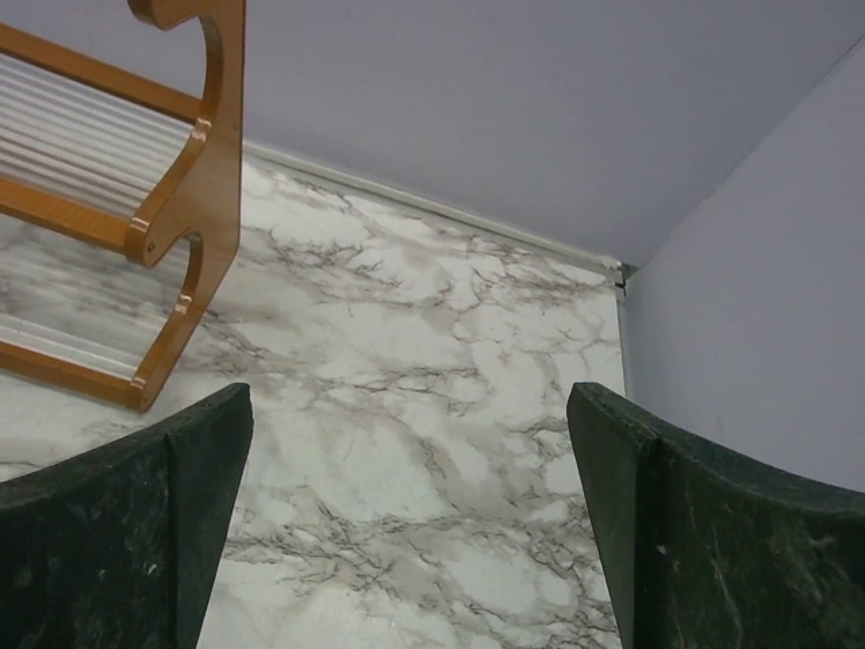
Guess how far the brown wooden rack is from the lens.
Somewhere near 364 mm.
